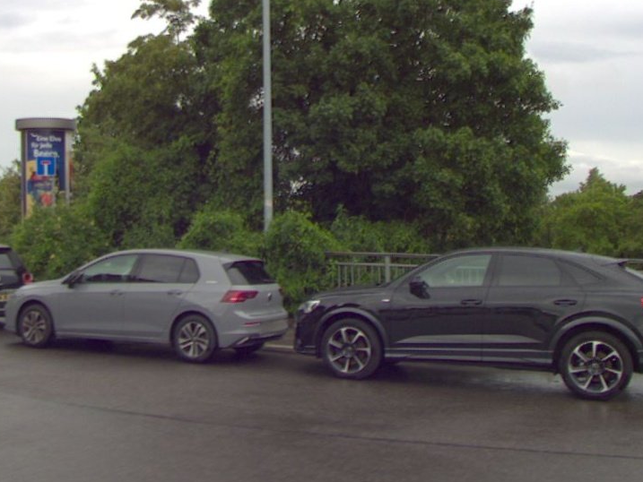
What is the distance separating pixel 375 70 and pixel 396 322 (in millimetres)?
7262

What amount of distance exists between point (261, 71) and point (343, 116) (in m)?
2.01

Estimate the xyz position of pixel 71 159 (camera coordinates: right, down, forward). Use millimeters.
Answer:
(-7691, -2415, 26644)

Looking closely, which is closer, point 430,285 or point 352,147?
point 430,285

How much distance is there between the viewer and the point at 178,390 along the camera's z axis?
29.5 feet

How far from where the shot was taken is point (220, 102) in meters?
18.8

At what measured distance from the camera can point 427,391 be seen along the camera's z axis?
32.0ft

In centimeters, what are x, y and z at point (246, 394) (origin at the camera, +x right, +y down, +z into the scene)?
(-77, 149, 894)

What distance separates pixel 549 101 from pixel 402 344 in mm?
8776

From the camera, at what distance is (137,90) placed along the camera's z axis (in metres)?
20.1

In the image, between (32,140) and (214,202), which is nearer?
(214,202)

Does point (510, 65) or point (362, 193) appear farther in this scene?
point (362, 193)

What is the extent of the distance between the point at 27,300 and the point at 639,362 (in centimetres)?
811

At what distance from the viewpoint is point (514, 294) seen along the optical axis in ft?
33.3

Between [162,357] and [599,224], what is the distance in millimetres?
45087

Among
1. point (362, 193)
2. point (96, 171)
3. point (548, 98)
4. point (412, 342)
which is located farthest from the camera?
point (96, 171)

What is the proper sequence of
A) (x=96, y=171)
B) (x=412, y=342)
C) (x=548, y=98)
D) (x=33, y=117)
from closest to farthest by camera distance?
(x=412, y=342) < (x=548, y=98) < (x=96, y=171) < (x=33, y=117)

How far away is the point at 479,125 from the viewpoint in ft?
65.9

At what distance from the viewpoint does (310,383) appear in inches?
392

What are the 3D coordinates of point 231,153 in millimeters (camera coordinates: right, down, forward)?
(-1814, -1697, 17846)

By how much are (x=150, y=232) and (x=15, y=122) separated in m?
6.85

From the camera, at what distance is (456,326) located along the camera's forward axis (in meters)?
10.3

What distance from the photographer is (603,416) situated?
350 inches
